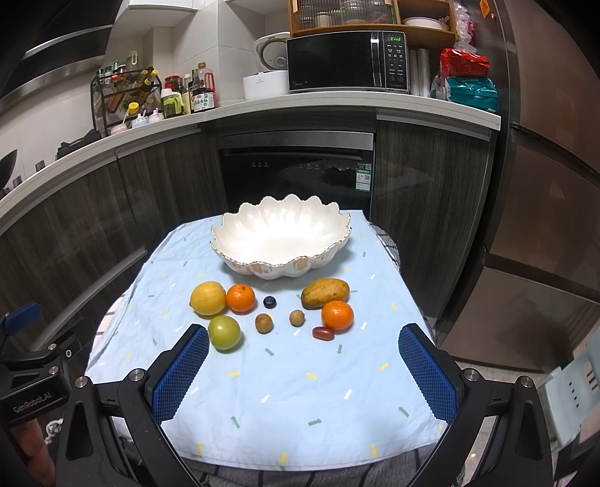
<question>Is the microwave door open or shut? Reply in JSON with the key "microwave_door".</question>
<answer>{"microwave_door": "shut"}</answer>
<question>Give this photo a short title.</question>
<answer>Robot grippers at a kitchen table</answer>
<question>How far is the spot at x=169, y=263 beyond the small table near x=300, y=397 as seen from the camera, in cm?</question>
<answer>23.3 centimetres</answer>
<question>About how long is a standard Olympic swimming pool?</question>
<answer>An Olympic swimming pool is 50 metres long.</answer>
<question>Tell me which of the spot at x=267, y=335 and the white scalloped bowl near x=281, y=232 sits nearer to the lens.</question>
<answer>the spot at x=267, y=335</answer>
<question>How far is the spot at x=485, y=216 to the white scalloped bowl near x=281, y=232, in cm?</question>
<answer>56.7 centimetres</answer>
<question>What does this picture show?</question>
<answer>Two black gripper jaws with blue pads reach over a table in a kitchen, where several fruits lie on a light blue cloth in front of a white scalloped bowl.</answer>
